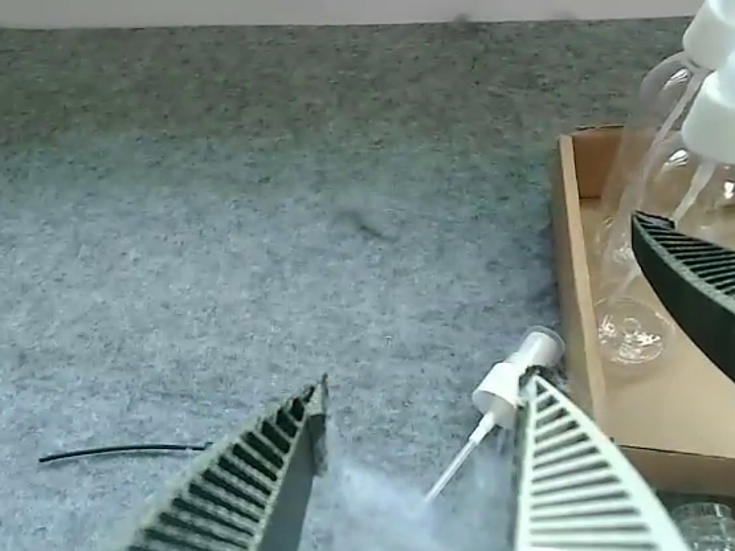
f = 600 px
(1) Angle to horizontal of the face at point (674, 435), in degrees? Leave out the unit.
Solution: 1
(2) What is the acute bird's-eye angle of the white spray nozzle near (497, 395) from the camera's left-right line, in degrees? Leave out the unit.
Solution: 53
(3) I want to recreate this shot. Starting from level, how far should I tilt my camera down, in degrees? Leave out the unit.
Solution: 53
